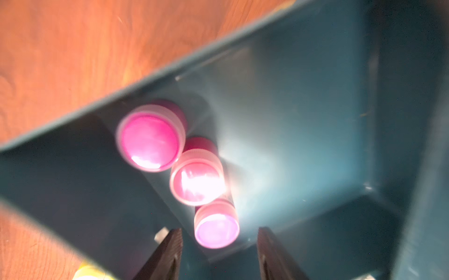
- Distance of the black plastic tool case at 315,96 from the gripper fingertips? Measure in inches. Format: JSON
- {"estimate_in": 4.7}
